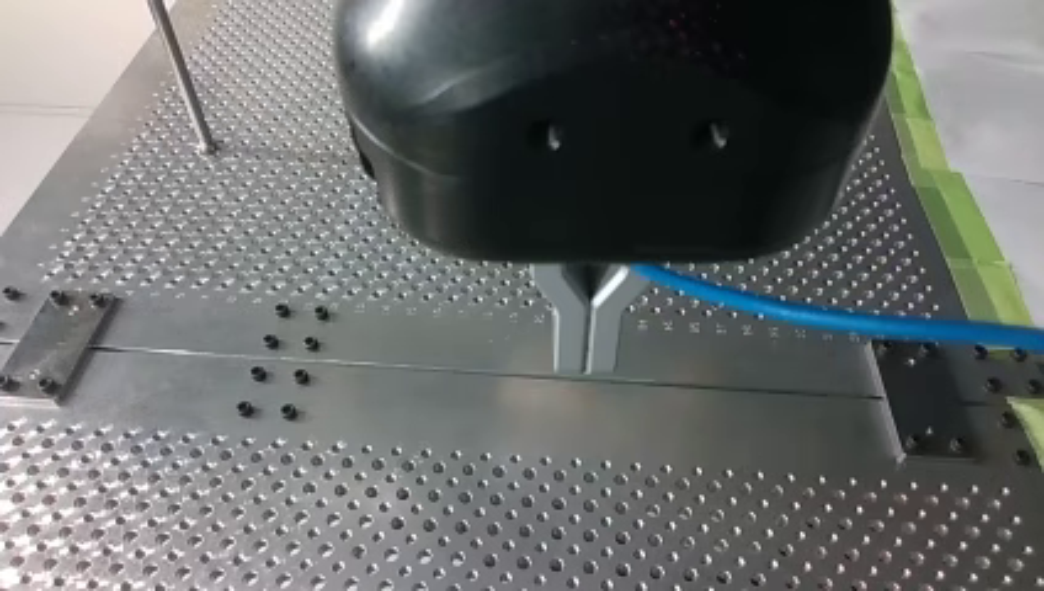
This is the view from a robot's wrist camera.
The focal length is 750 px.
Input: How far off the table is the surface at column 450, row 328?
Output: ~0.000 m
